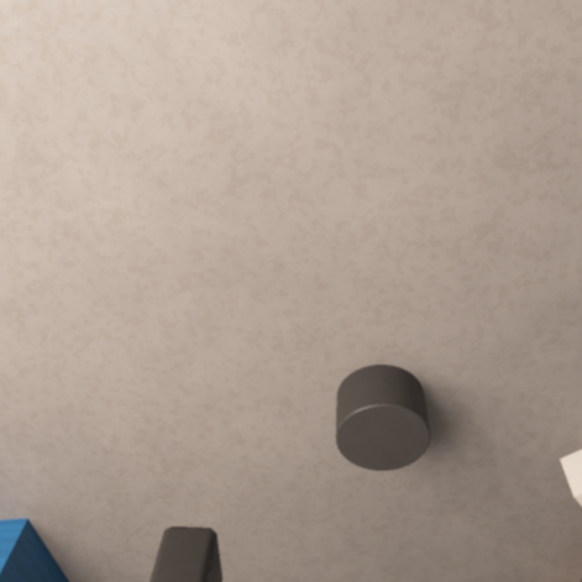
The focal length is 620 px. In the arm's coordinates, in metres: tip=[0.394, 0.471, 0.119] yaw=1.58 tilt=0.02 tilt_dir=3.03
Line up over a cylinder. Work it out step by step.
Cylinder: pixel (382, 418)
Going straight down, the gripper lands at: (378, 266)
Error right in the image ≈ 0.005 m
Error up in the image ≈ -0.050 m
Image right, in the arm's axes = (cos(yaw), sin(yaw)) = (cos(1.58), sin(1.58)) = (-0.009, 1.000)
Image up, in the arm's axes = (-sin(yaw), cos(yaw)) = (-1.000, -0.009)
Move = error right × image right + error up × image up = 0.005 × (-0.009, 1.000) + (-0.050) × (-1.000, -0.009) = (0.050, 0.005) m
Target = tip + move = (0.394, 0.471) + (0.050, 0.005) = (0.444, 0.476) m
Length of the move = √(0.050² + 0.005²) = 0.050 m
Lined up before the move (within 0.02 m)? 0.050 ≥ 0.02, so no
